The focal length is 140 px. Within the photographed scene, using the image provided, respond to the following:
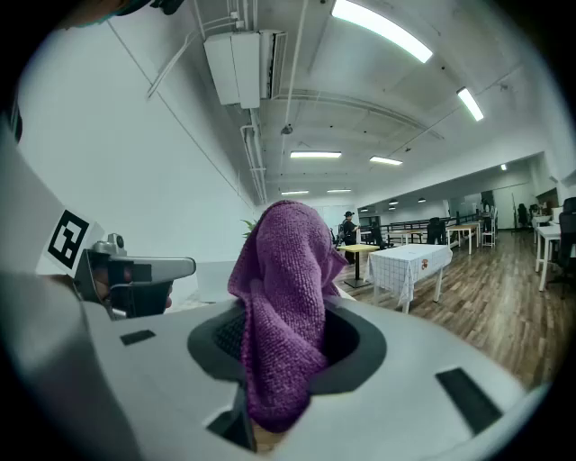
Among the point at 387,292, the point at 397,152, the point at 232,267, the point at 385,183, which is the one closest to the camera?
the point at 232,267

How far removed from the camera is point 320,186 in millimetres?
5636

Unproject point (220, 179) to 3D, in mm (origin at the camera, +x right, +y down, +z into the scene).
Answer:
(-1047, -764, 1952)

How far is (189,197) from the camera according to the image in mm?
1124

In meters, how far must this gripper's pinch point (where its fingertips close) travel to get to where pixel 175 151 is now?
1.39

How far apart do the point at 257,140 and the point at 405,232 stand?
187.92 inches

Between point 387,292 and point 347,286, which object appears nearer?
point 387,292

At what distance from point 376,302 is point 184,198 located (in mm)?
2502

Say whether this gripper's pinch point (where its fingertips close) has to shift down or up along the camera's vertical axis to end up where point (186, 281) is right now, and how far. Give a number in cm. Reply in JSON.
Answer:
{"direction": "down", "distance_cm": 34.6}

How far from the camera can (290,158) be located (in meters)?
4.21

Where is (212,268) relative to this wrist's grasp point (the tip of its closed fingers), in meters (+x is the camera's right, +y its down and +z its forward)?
(-0.399, 0.170, 0.563)

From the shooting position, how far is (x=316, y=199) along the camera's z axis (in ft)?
18.63

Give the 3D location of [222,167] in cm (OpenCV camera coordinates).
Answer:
(-107.5, -101.7, 202.7)

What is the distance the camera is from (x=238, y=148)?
9.637 feet

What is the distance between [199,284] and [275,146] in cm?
390.5

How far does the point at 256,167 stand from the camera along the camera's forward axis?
299.9cm

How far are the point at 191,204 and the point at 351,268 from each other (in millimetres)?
3588

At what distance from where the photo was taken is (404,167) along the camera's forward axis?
3.46m

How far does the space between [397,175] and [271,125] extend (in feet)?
14.34

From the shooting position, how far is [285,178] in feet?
18.35

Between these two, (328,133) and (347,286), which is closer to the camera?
(347,286)

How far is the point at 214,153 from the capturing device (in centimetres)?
169.1

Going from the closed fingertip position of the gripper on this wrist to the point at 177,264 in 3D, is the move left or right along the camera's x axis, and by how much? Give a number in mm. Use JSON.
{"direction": "left", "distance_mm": 129}

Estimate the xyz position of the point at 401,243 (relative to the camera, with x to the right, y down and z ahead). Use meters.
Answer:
(3.864, 0.526, 3.763)

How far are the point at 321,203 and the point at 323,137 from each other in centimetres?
286.9

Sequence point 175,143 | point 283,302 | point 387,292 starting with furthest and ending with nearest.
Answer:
point 387,292 → point 175,143 → point 283,302

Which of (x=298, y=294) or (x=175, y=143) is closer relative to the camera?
(x=298, y=294)
